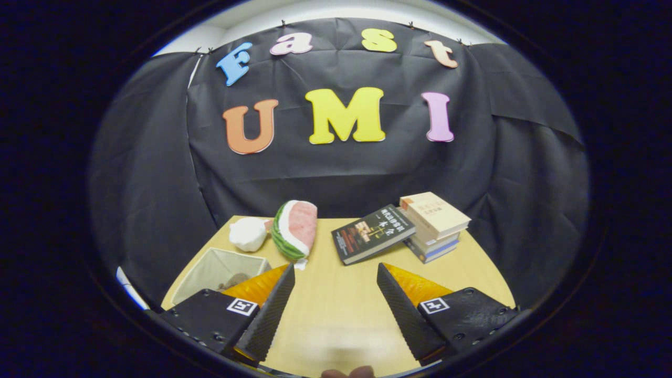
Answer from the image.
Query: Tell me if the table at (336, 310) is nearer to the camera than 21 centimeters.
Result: no
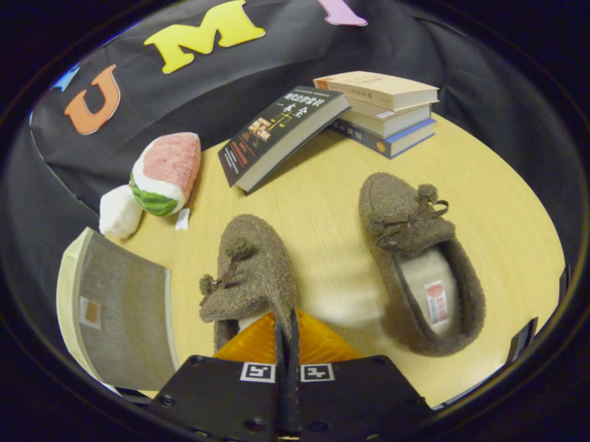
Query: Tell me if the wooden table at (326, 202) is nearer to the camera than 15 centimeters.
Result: no
